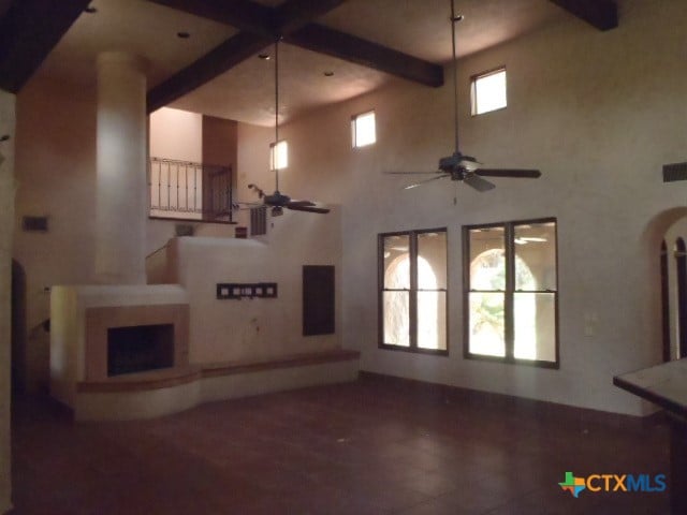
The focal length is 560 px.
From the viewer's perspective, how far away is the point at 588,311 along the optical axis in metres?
6.91

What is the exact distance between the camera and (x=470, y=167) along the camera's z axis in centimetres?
520

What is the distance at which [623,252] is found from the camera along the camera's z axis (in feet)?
21.8

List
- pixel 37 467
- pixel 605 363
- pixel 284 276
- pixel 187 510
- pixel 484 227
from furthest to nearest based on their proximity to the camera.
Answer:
pixel 284 276, pixel 484 227, pixel 605 363, pixel 37 467, pixel 187 510

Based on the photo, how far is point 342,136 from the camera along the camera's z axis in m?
10.4

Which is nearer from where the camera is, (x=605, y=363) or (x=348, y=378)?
(x=605, y=363)

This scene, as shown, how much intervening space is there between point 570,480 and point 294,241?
6036mm

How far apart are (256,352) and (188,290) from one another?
5.19 ft

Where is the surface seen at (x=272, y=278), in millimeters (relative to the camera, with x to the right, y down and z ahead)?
(-1209, 355, 9516)

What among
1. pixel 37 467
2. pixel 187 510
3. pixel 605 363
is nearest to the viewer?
pixel 187 510

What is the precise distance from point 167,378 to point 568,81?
650cm

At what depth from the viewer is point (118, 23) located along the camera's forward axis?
714cm

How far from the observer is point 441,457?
5.67 m

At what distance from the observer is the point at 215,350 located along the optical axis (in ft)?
28.8

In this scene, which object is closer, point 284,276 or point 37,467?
point 37,467

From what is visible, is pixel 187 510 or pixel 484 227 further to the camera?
pixel 484 227

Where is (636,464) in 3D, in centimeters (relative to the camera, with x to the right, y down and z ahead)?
(282, 199, 541)

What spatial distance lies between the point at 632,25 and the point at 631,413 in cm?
452

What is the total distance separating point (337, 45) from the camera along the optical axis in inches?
303

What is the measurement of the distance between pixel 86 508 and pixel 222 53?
238 inches

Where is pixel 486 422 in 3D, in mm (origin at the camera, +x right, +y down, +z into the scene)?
(1798, 2067, 7047)

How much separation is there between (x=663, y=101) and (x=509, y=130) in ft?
6.46

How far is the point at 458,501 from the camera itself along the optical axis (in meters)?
4.53
